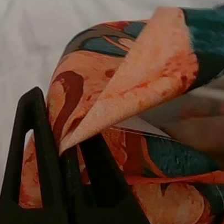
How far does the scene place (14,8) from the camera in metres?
0.40

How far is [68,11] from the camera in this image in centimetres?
40.3

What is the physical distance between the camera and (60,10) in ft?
1.32

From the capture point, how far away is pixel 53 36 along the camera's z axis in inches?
15.41

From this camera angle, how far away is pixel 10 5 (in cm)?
40.2
